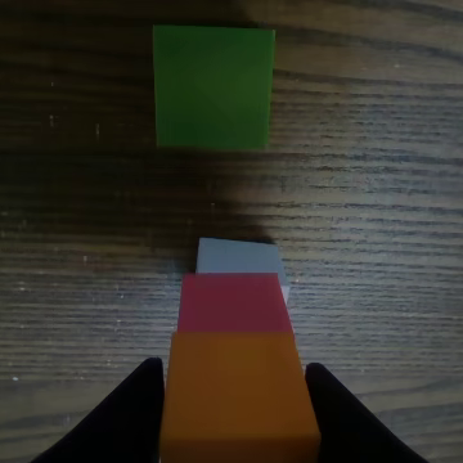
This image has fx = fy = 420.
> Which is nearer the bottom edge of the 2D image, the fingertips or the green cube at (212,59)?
the fingertips
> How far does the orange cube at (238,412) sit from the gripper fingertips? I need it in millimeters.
26 millimeters
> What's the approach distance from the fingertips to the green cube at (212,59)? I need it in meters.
0.025 meters
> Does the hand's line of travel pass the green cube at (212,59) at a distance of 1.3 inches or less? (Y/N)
N
